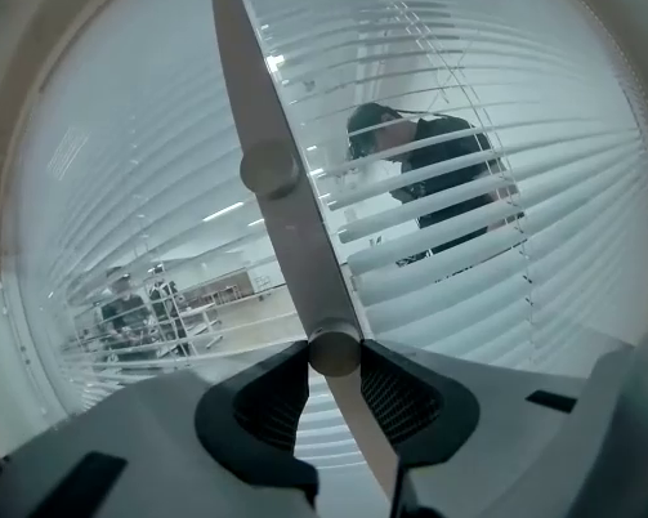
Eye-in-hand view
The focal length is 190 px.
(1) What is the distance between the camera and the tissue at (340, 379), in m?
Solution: not in the image
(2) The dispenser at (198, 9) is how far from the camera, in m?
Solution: not found
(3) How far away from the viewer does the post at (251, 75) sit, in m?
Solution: 0.106
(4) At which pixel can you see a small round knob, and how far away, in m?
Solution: (334, 348), 0.095 m
